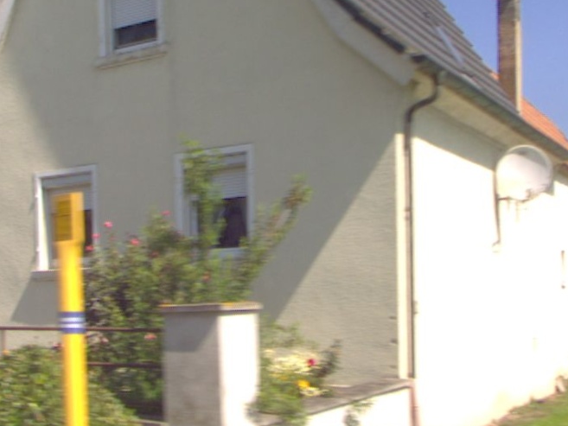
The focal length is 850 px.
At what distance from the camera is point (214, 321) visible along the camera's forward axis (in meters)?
6.40

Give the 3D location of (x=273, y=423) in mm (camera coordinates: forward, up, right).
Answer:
(6814, -1647, -85)

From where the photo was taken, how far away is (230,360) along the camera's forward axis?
6.41 meters

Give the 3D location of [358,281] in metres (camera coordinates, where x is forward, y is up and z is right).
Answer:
(10.24, -0.80, 0.87)

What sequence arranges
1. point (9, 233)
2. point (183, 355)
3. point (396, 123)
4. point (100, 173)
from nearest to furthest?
1. point (183, 355)
2. point (396, 123)
3. point (100, 173)
4. point (9, 233)

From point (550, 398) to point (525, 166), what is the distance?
203 inches

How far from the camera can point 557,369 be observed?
1742cm

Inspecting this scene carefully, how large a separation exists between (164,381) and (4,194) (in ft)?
22.5

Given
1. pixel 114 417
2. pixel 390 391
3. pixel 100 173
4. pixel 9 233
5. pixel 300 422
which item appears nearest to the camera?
pixel 114 417

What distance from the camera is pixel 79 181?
12.3m

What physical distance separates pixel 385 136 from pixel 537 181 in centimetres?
460

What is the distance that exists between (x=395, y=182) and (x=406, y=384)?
2249mm

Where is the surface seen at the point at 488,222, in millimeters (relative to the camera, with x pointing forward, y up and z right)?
(13465, -170, 3103)

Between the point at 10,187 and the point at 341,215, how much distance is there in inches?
220

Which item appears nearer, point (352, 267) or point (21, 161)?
point (352, 267)

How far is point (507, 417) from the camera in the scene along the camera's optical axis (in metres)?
13.8

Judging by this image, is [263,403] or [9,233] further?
[9,233]

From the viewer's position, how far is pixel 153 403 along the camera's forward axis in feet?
22.1

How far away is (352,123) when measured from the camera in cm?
1041

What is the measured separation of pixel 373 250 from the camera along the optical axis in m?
10.2

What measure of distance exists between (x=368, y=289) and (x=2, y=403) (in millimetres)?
5262

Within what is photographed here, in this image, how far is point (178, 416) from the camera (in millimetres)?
6500

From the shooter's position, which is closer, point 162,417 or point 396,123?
point 162,417
